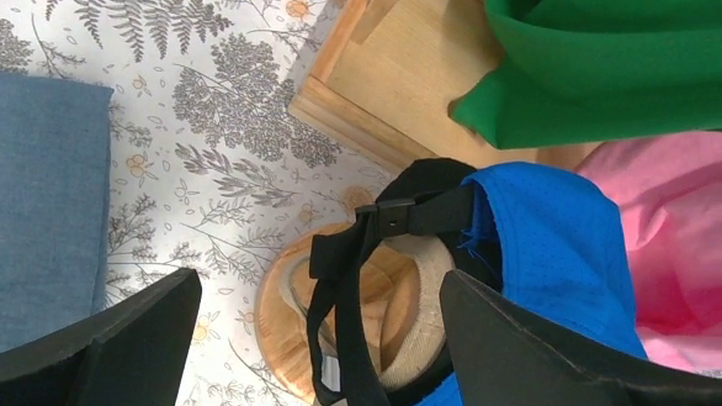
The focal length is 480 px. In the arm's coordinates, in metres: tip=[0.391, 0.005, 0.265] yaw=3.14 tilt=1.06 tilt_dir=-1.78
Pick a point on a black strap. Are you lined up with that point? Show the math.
Black strap: at (346, 288)
Spot straight below the gripper: (215, 286)
Error right in the picture ≈ 0.026 m
Error up in the picture ≈ -0.002 m
Picture right, in the arm's axes = (cos(yaw), sin(yaw)) = (cos(3.14), sin(3.14)) = (-1.000, 0.002)
Picture up, in the arm's axes = (-sin(yaw), cos(yaw)) = (-0.002, -1.000)
Move = error right × picture right + error up × picture up = 0.026 × (-1.000, 0.002) + (-0.002) × (-0.002, -1.000) = (-0.026, 0.002) m
Goal = tip + move = (0.391, 0.005) + (-0.026, 0.002) = (0.365, 0.007) m
Length of the move = √((-0.026)² + 0.002²) = 0.026 m
Lined up (within 0.02 m)? 0.026 ≥ 0.02, so no
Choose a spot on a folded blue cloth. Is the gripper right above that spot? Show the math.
Folded blue cloth: at (8, 214)
Spot straight below the gripper: (215, 286)
Error right in the picture ≈ -0.144 m
Error up in the picture ≈ 0.048 m
Picture right, in the arm's axes = (cos(yaw), sin(yaw)) = (cos(3.14), sin(3.14)) = (-1.000, 0.002)
Picture up, in the arm's axes = (-sin(yaw), cos(yaw)) = (-0.002, -1.000)
Move = error right × picture right + error up × picture up = -0.144 × (-1.000, 0.002) + 0.048 × (-0.002, -1.000) = (0.144, -0.048) m
Goal = tip + move = (0.391, 0.005) + (0.144, -0.048) = (0.535, -0.043) m
Length of the move = √(0.144² + (-0.048)²) = 0.152 m
Lined up (within 0.02 m)? 0.152 ≥ 0.02, so no
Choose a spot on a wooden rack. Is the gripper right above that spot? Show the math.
Wooden rack: at (414, 78)
Spot straight below the gripper: (215, 286)
Error right in the picture ≈ 0.182 m
Error up in the picture ≈ 0.202 m
Picture right, in the arm's axes = (cos(yaw), sin(yaw)) = (cos(3.14), sin(3.14)) = (-1.000, 0.002)
Picture up, in the arm's axes = (-sin(yaw), cos(yaw)) = (-0.002, -1.000)
Move = error right × picture right + error up × picture up = 0.182 × (-1.000, 0.002) + 0.202 × (-0.002, -1.000) = (-0.182, -0.202) m
Goal = tip + move = (0.391, 0.005) + (-0.182, -0.202) = (0.209, -0.197) m
Length of the move = √((-0.182)² + (-0.202)²) = 0.272 m
Lined up (within 0.02 m)? 0.272 ≥ 0.02, so no
